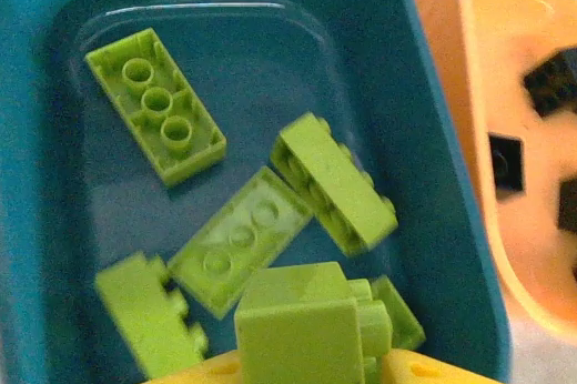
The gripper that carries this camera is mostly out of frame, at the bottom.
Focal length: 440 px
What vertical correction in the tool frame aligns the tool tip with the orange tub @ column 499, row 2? 70 millimeters up
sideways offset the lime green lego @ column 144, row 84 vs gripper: 79 millimeters to the left
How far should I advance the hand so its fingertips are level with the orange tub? 246 millimeters
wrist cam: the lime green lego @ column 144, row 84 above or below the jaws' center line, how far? 38 millimeters up
